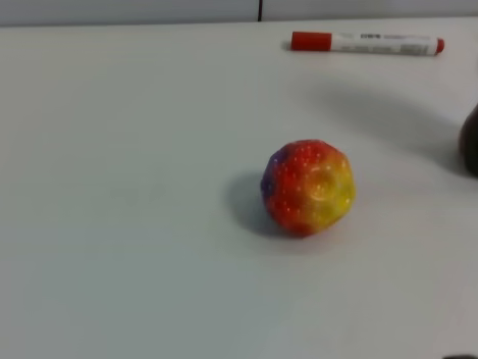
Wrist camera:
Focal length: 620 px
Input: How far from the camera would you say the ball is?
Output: Somewhere near 0.427 metres.
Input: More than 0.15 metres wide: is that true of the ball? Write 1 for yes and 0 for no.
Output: 0
